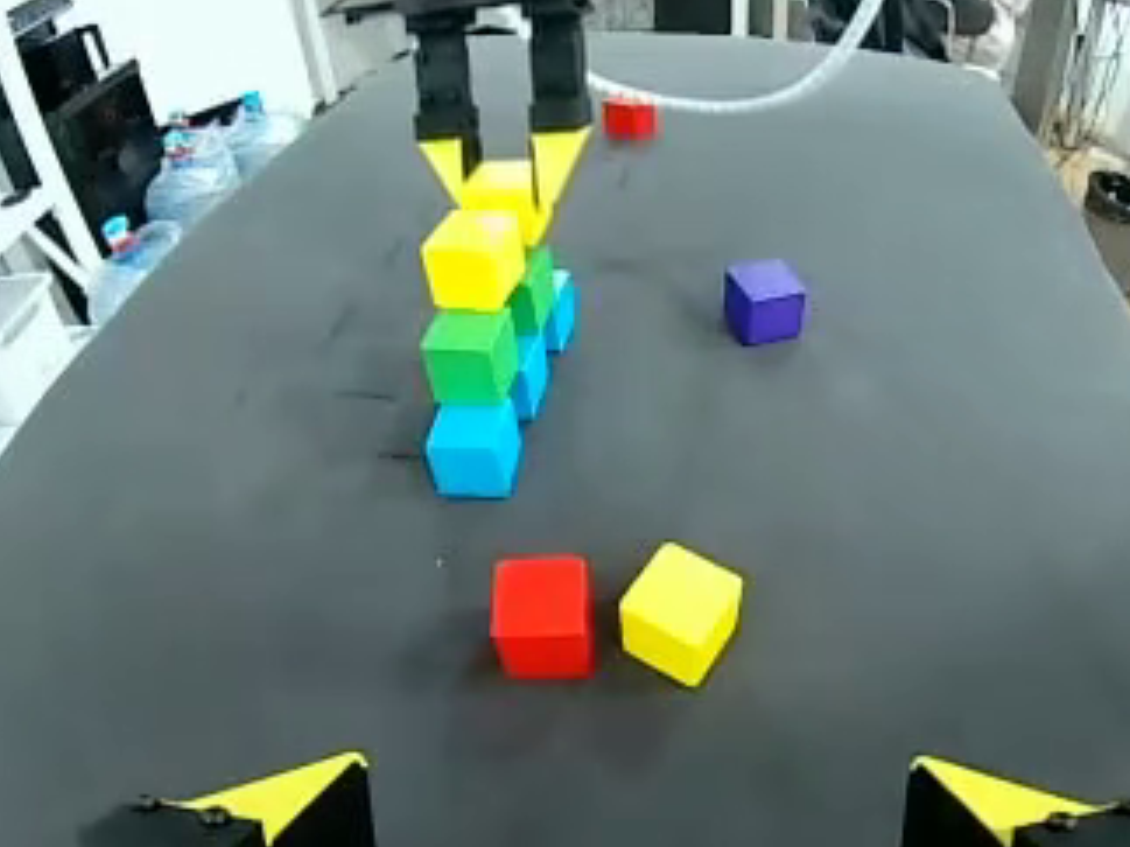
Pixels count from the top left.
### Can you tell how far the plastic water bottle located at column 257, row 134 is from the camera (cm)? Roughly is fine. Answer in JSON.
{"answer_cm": 161}

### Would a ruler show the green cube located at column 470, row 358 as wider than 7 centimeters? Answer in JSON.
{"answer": false}

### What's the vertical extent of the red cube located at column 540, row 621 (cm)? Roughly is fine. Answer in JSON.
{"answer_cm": 3}

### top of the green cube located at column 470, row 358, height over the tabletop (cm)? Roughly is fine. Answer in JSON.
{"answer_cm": 6}

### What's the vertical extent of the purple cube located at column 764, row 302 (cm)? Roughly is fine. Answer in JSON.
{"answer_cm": 3}

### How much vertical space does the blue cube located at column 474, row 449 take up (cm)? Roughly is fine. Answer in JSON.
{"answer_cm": 3}

